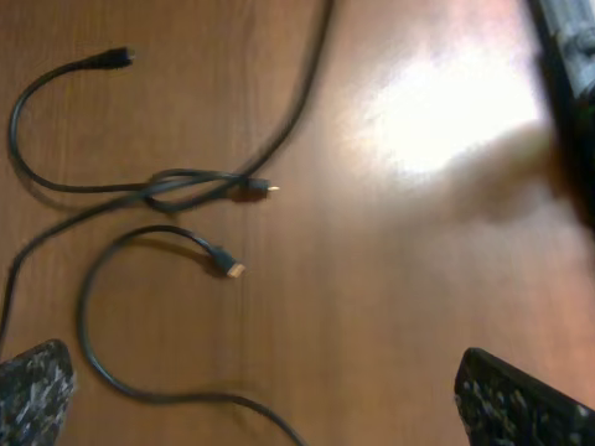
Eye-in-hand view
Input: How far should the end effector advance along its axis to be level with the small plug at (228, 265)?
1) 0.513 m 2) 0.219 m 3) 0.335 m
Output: 2
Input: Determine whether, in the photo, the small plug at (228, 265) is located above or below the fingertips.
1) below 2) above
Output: 2
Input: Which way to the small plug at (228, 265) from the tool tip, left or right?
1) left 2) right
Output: 1
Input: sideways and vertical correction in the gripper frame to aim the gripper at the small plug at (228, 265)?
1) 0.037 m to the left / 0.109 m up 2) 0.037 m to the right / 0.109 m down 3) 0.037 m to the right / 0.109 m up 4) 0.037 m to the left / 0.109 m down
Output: 4
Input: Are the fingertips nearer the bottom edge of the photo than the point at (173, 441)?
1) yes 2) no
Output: 2
